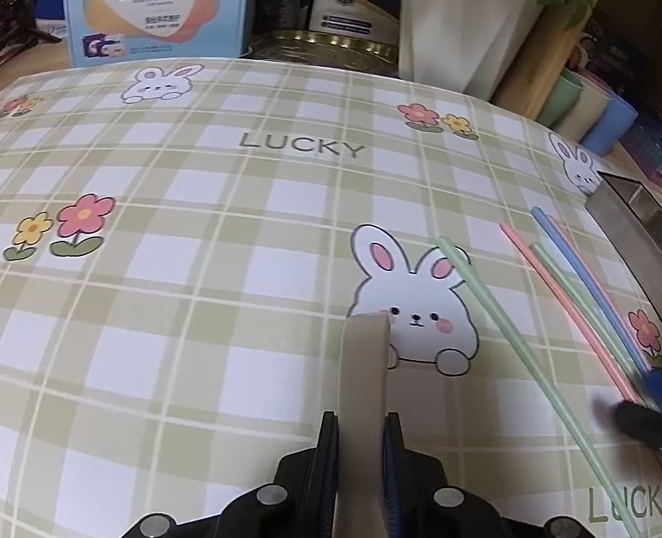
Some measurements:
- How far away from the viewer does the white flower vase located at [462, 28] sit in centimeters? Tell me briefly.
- The camera is 34.0 centimetres from the white flower vase located at [462, 28].
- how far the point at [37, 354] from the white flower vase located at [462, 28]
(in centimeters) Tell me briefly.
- That's roughly 45.5 centimetres.
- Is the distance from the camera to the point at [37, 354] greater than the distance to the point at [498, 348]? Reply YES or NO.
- NO.
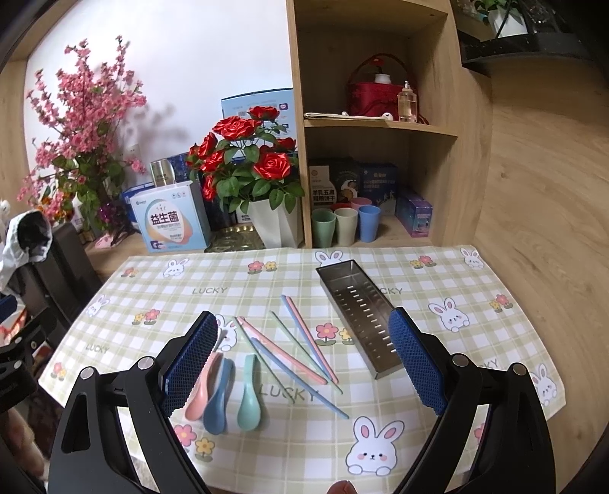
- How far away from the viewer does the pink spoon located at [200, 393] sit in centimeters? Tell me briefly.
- The camera is 30.7 centimetres from the pink spoon located at [200, 393].
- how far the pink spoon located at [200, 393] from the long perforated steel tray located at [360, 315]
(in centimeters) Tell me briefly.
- That's roughly 33.3 centimetres.
